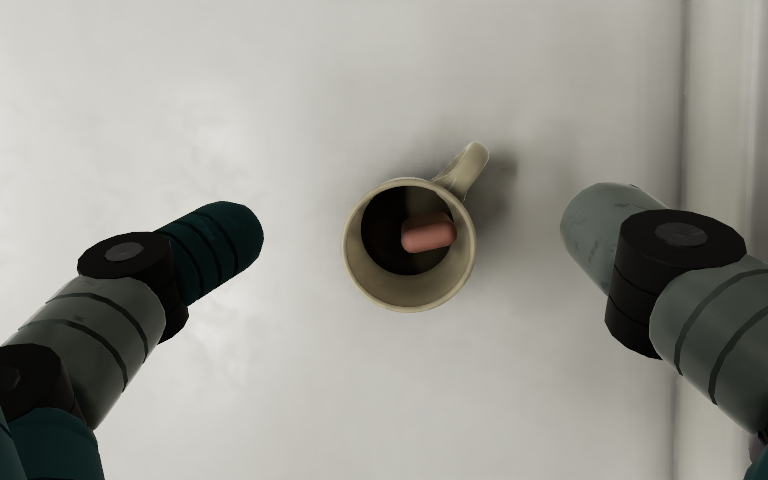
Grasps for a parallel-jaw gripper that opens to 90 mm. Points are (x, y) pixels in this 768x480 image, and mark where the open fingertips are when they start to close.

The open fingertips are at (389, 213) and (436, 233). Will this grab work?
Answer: No

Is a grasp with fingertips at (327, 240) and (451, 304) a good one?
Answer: Yes

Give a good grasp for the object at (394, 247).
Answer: [[345, 201], [480, 246]]

